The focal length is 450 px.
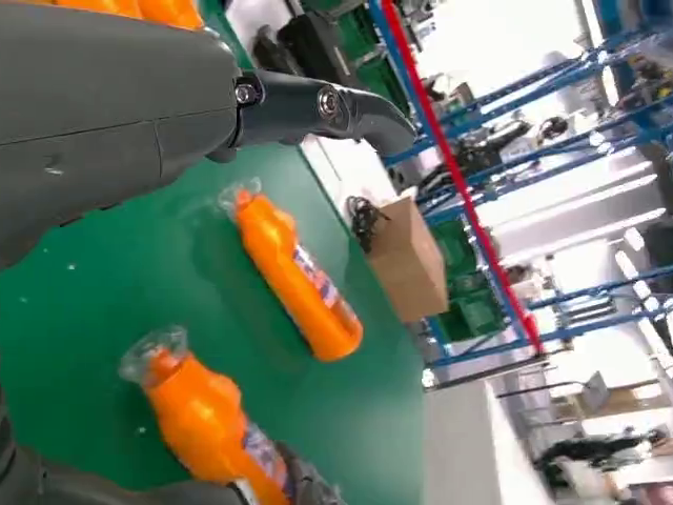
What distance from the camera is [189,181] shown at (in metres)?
0.56

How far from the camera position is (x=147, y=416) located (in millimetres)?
382

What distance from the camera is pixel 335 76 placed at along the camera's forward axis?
0.95 m

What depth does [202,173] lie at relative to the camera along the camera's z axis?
0.60m

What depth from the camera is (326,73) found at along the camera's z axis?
94.0 centimetres
